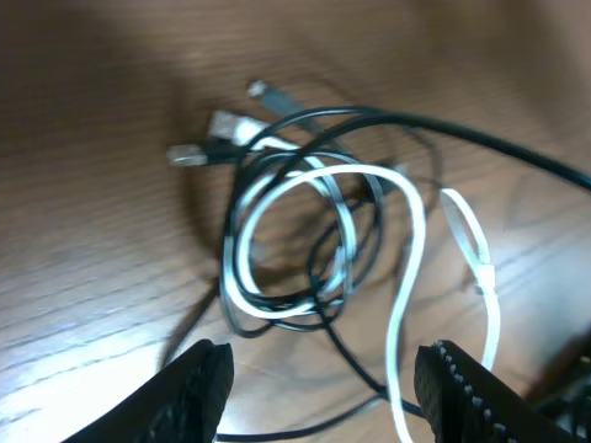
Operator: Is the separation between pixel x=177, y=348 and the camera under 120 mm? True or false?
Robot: false
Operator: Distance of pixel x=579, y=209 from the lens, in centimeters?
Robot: roughly 39.6 cm
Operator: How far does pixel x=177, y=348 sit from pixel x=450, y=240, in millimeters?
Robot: roughly 201 mm
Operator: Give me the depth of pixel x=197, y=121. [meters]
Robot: roughly 0.193 m
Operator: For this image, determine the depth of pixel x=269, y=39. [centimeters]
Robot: roughly 21.1 cm
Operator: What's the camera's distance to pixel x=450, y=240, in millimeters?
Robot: roughly 289 mm
